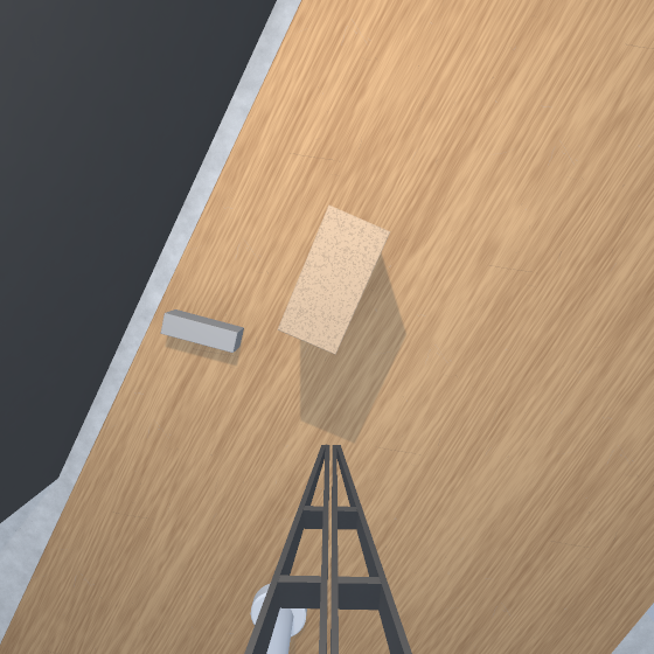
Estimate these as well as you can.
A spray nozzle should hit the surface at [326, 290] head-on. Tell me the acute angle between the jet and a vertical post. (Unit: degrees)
0 deg.
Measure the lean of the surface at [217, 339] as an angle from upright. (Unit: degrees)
90 deg.
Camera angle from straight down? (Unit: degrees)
11 deg.
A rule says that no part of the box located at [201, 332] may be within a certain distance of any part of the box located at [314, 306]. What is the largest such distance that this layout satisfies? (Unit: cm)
8.9 cm.
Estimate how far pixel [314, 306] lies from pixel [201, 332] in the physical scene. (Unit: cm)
23.7 cm.
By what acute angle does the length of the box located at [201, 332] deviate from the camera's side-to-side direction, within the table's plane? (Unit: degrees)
15 deg.
